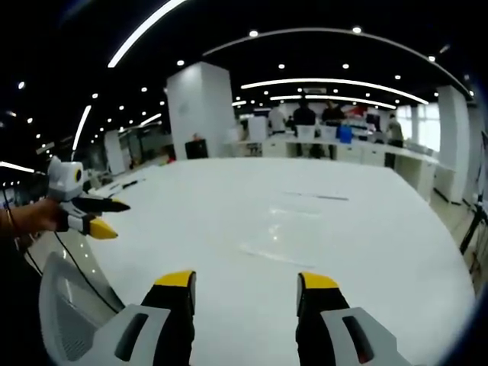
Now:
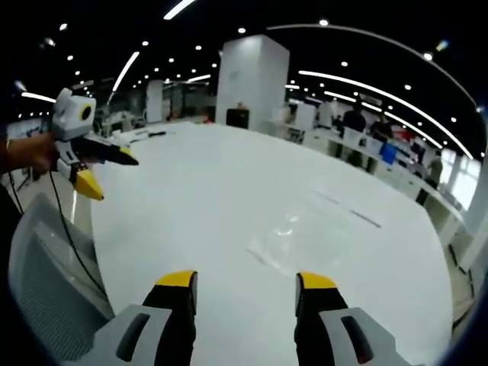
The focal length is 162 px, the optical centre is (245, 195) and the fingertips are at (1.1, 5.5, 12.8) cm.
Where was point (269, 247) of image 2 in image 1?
[258, 245]
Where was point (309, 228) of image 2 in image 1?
[287, 222]
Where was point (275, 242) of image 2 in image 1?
[261, 240]
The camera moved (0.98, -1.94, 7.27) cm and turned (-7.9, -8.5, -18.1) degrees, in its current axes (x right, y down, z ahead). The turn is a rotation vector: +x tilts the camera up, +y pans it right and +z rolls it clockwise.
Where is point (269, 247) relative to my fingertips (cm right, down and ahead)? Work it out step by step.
In image 1: (258, 245)
Lens distortion: small
Without the rotation = (258, 245) rotated by (7.9, 8.5, 18.1) degrees = (269, 228)
Parallax in y = 228 - 247 = -19 px
Pixels from centre = 228 - 195 = 33 px
Depth = (focal length * move down - pixels from centre * move ahead) / parallax = (162 * (-1.94) - 33 * 7.27) / (-19) = (-314.28 - 239.91) / (-19) = -554.19 / (-19) = 29.2 cm
Right of the camera ≈ 4.7 cm
Down from the camera ≈ 10.0 cm
Offset = (right, down, depth) - fingertips = (4.7, 10.0, 29.2) - (1.1, 5.5, 12.8) = (3.6, 4.5, 16.4) cm
Is that point where the fingertips would close? no
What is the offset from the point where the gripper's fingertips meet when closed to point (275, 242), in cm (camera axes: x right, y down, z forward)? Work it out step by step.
In image 1: (261, 240)
Lens distortion: small
Without the rotation = (261, 240) rotated by (7.9, 8.5, 18.1) degrees = (273, 224)
Parallax in y = 224 - 242 = -18 px
Pixels from centre = 224 - 195 = 29 px
Depth = (focal length * move down - pixels from centre * move ahead) / parallax = (162 * (-1.94) - 29 * 7.27) / (-18) = (-314.28 - 210.83) / (-18) = -525.11 / (-18) = 29.2 cm
Right of the camera ≈ 5.8 cm
Down from the camera ≈ 8.9 cm
Offset = (right, down, depth) - fingertips = (5.8, 8.9, 29.2) - (1.1, 5.5, 12.8) = (4.7, 3.4, 16.4) cm
Is that point where the fingertips would close? no
